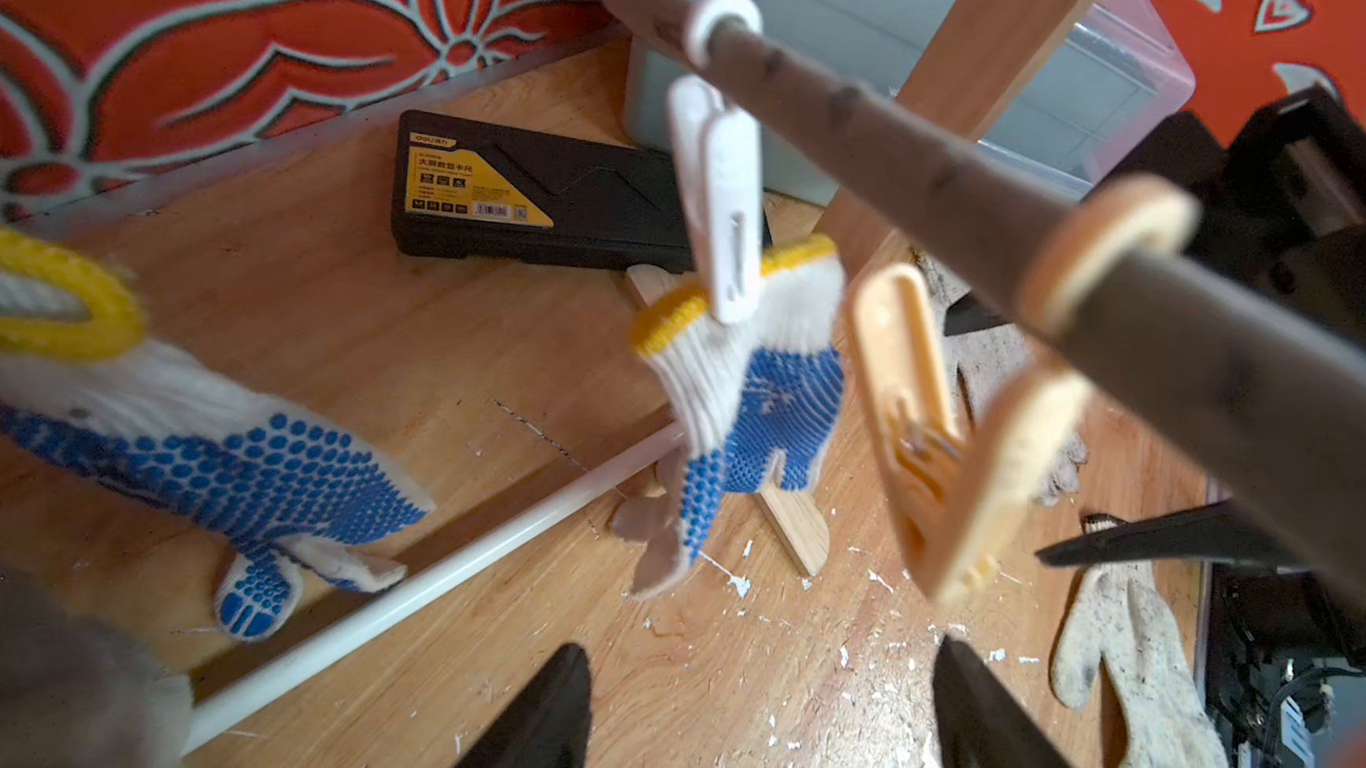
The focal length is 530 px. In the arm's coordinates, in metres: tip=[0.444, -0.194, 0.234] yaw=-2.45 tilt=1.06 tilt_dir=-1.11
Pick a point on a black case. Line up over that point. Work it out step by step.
Black case: at (549, 195)
Spot straight below the gripper: (600, 693)
Offset right in the picture ≈ -0.076 m
Offset up in the picture ≈ 0.261 m
Picture right, in the arm's axes = (cos(yaw), sin(yaw)) = (cos(-2.45), sin(-2.45)) = (-0.770, -0.638)
Picture up, in the arm's axes = (-sin(yaw), cos(yaw)) = (0.638, -0.770)
Move = offset right * picture right + offset up * picture up = -0.076 * (-0.770, -0.638) + 0.261 * (0.638, -0.770) = (0.225, -0.152) m
Goal = tip + move = (0.444, -0.194) + (0.225, -0.152) = (0.669, -0.346) m
Distance to move = sqrt(0.225^2 + (-0.152)^2) = 0.272 m
Lined up already (within 0.02 m)? 0.272 >= 0.02, so no
